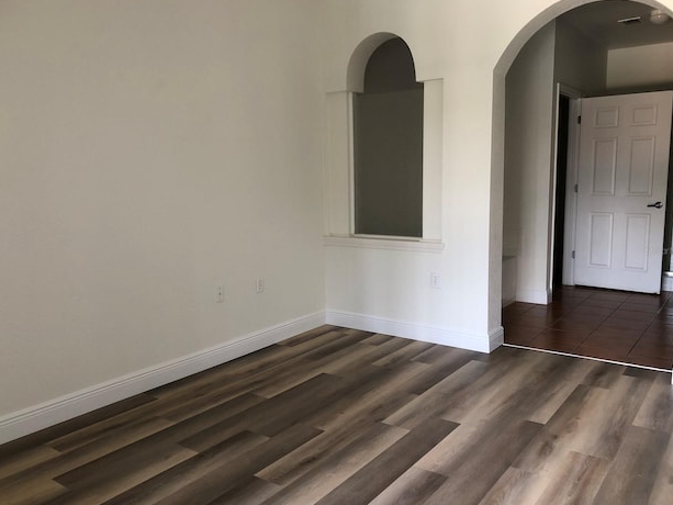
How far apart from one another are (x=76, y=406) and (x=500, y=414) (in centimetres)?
232

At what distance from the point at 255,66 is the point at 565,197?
404 cm

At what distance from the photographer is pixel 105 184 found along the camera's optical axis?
3.08 m

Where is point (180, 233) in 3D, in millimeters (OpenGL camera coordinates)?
(-990, 122, -3530)

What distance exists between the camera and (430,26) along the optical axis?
13.2 feet

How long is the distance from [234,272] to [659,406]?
2.75m

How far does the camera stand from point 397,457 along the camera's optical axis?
8.56ft

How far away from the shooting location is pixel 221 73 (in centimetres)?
371

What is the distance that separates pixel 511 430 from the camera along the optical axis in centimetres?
285

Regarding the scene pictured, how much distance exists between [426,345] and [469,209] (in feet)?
3.57

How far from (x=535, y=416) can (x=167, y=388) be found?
218cm

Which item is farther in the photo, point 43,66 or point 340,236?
point 340,236

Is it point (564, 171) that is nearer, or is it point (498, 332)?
point (498, 332)

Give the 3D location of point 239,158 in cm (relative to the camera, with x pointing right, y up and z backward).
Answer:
(-68, 66, -390)

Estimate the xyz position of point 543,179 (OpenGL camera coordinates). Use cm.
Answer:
(203, 71, -544)

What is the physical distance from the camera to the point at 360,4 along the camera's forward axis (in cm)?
436

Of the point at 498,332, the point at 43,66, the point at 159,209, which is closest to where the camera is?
the point at 43,66

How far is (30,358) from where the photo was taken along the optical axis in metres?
2.82

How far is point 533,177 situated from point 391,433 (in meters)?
3.55

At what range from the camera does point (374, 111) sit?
511cm

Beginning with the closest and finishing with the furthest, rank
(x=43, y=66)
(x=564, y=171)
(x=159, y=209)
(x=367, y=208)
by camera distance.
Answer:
(x=43, y=66)
(x=159, y=209)
(x=367, y=208)
(x=564, y=171)

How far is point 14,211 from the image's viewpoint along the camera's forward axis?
2.69 meters
